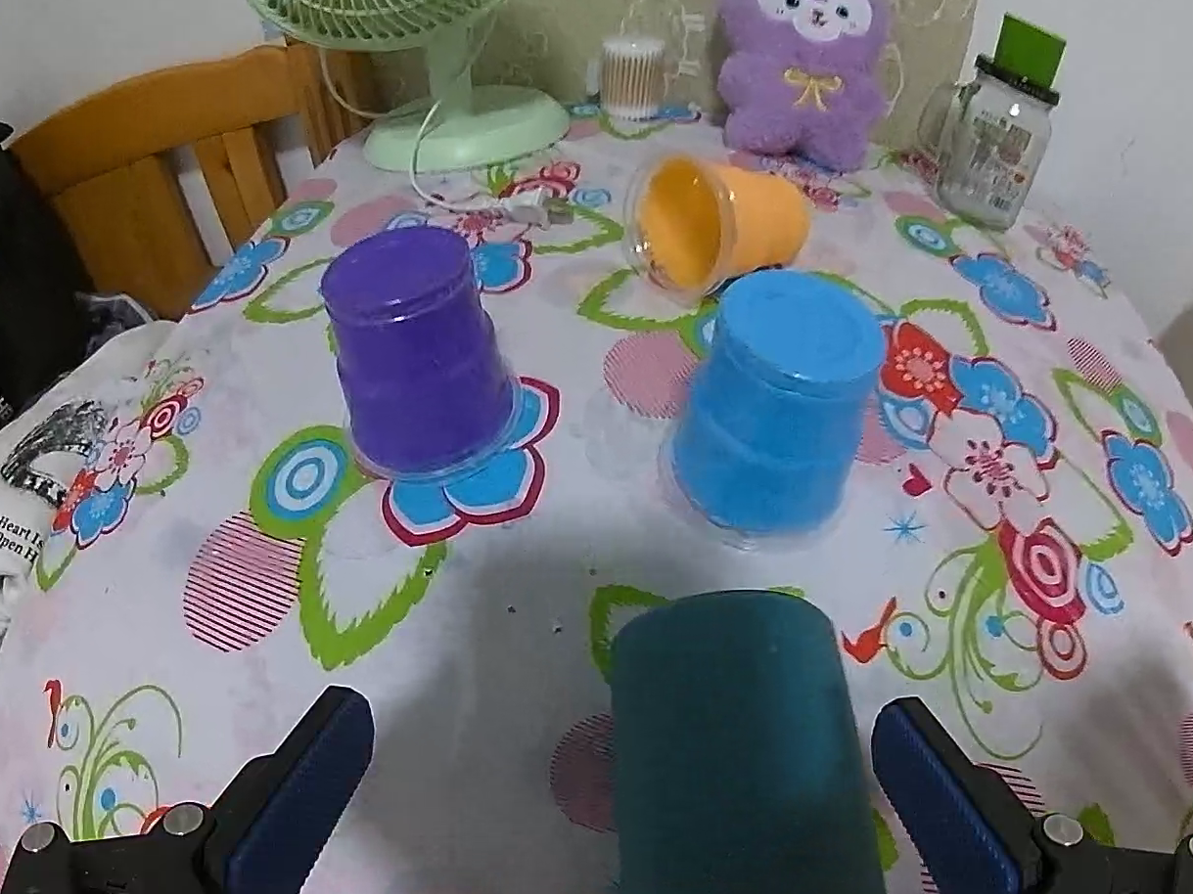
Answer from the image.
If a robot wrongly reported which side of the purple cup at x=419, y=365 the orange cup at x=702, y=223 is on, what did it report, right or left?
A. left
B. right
A

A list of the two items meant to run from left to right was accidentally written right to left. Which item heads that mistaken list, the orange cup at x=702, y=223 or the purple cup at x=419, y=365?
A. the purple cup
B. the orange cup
B

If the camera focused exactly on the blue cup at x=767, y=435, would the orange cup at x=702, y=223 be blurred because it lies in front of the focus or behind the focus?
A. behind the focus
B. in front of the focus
A

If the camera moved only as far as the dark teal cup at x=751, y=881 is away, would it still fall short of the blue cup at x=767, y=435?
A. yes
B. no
A

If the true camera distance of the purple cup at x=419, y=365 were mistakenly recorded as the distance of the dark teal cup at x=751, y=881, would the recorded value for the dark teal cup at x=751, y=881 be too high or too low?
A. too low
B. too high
B

